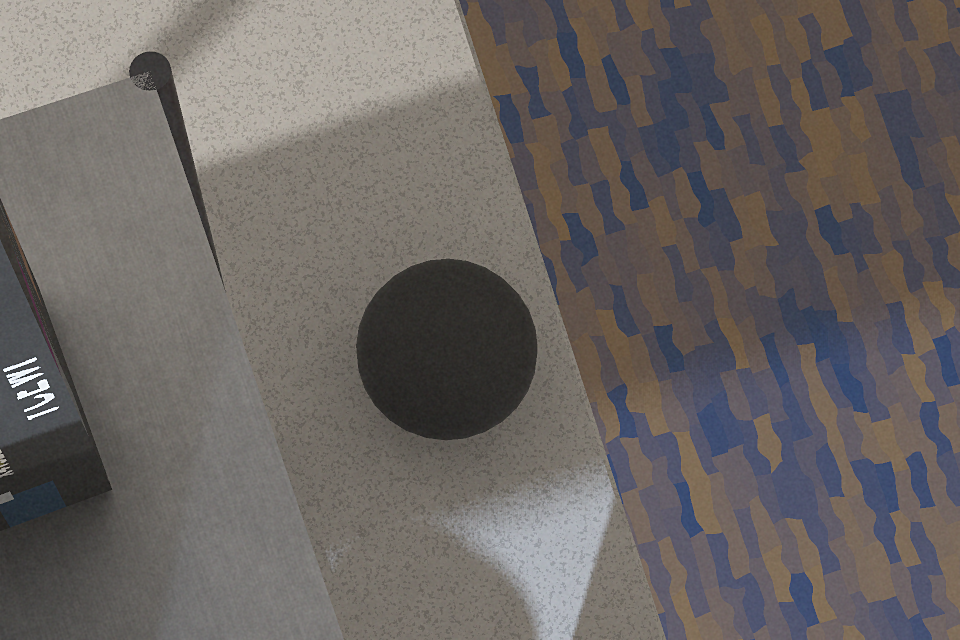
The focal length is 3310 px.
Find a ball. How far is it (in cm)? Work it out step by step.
Position in the image: (446, 349)
Edge pixels: (383, 286), (510, 413)
Size in the image = sqrt((510 - 383)^2 + (413 - 286)^2) = 180 px
Physical size: about 6.6 cm
Distance = focal length * physical size / size in the image = 3310 * 6.6 / 180 = 121.4 cm
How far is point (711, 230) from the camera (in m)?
2.181
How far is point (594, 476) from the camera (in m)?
1.239
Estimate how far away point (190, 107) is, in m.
1.279
